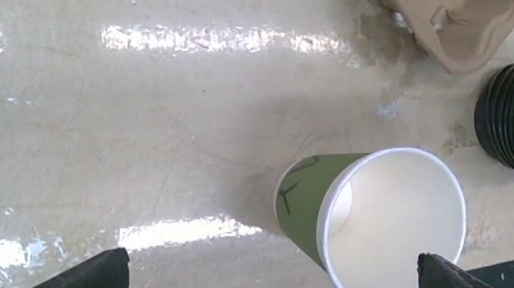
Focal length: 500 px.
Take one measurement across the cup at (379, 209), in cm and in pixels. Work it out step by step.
Physical size ≈ 8.4 cm
Edge pixels: (321, 266), (435, 157)
Size in pixels = √((435 - 321)² + (266 - 157)²) = 158 px
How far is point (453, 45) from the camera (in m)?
0.365
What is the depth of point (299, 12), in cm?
33.9
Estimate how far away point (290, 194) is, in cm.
30.3
